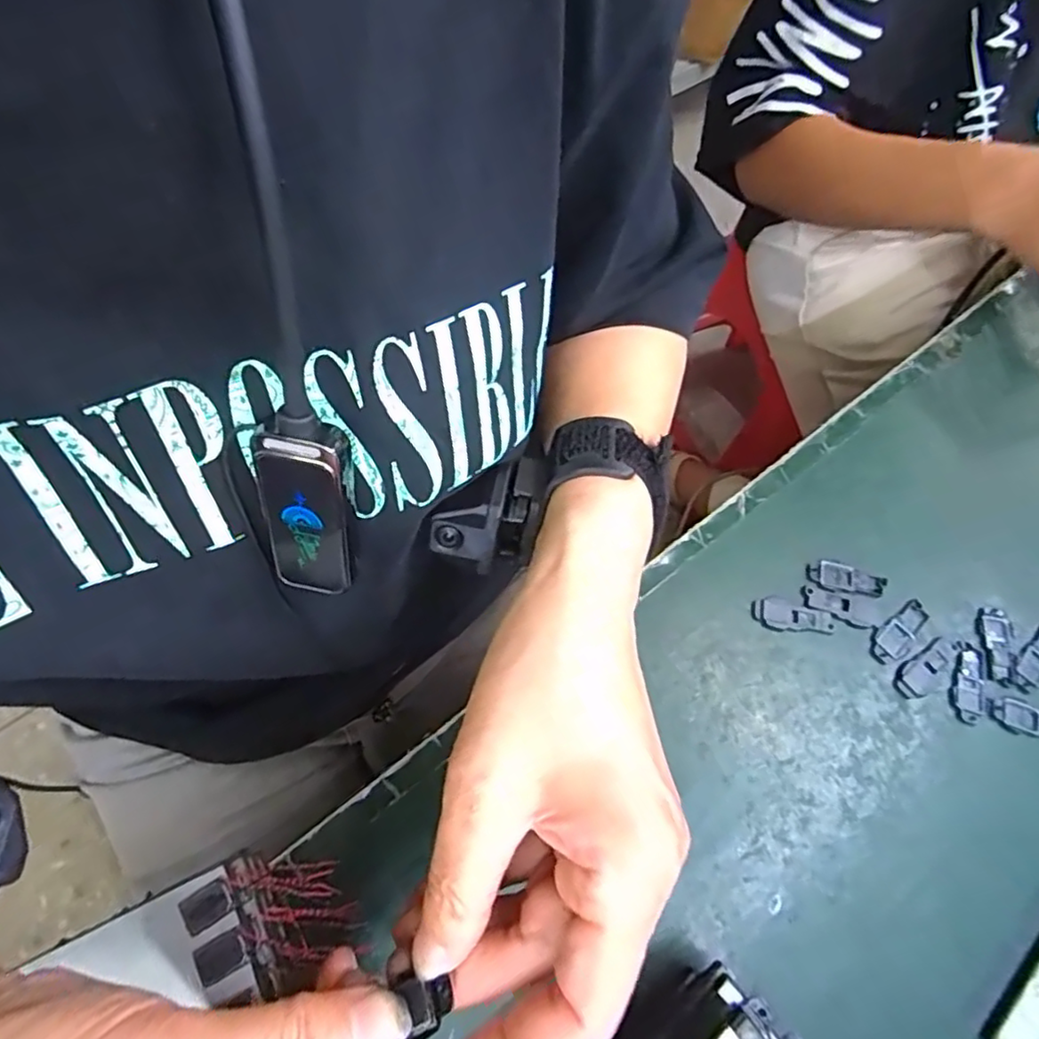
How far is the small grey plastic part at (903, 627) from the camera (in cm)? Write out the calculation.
Endpoints: (874, 658), (927, 613)
True size ≈ 3.6 cm
Apparent size = √((927 − 874)² + (658 − 613)²) = 70 px
Focal length ≈ 640 px
Distance = focal length × true size ÷ apparent size = 640 × 3.6 ÷ 70 = 32.9 cm
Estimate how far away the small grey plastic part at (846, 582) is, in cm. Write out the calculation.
Endpoints: (805, 568), (883, 591)
True size ≈ 4.3 cm
Apparent size = √((883 − 805)² + (591 − 568)²) = 81 px
Distance = focal length × true size ÷ apparent size = 640 × 4.3 ÷ 81 = 34.0 cm
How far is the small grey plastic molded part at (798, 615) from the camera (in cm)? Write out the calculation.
Endpoints: (751, 606), (834, 631)
True size ≈ 4.4 cm
Apparent size = √((834 − 751)² + (631 − 606)²) = 87 px
Distance = focal length × true size ÷ apparent size = 640 × 4.4 ÷ 87 = 32.4 cm
